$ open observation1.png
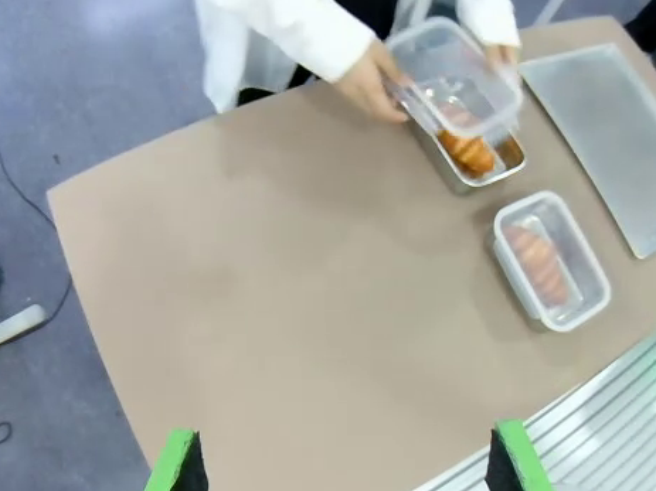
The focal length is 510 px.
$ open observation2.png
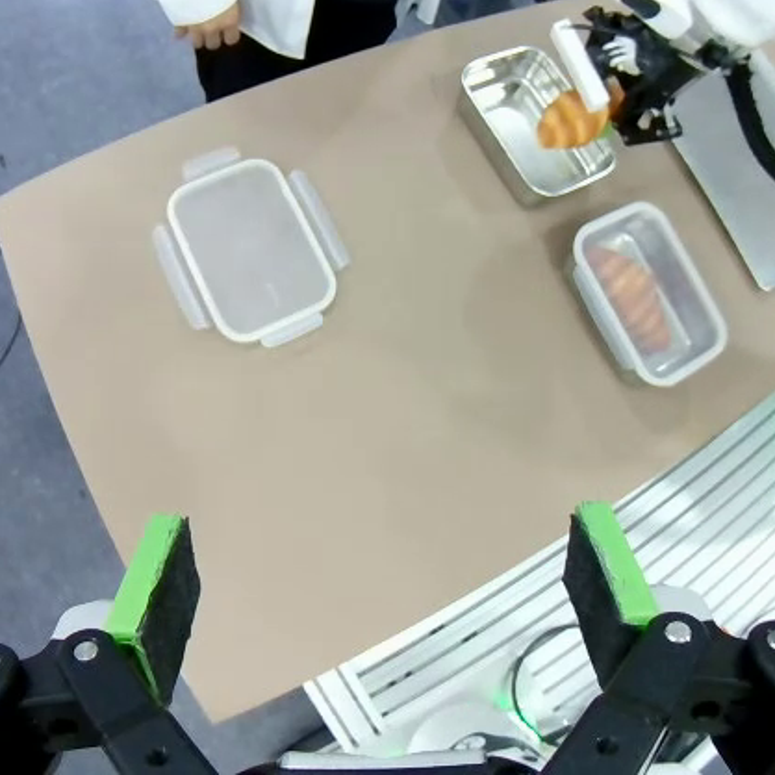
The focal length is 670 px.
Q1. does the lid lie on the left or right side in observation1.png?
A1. Right.

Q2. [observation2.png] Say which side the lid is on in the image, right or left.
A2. Left.

